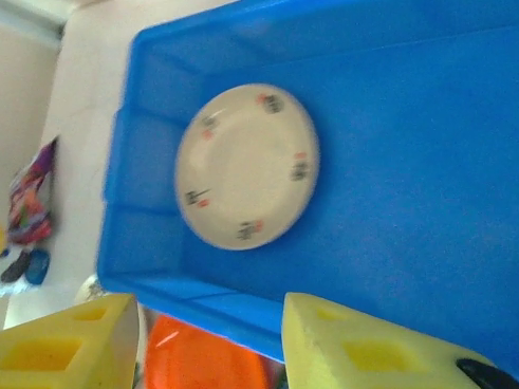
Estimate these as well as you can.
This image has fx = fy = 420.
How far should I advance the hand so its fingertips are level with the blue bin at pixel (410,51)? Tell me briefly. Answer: Roughly 24.7 centimeters.
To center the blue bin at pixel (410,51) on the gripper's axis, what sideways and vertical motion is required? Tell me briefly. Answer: Jog 15.0 centimeters to the right and 0.9 centimeters up.
